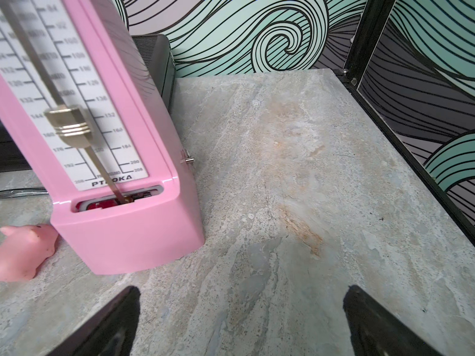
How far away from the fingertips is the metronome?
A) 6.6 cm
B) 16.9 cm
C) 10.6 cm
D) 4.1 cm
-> C
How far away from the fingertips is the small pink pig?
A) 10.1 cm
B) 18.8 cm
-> B
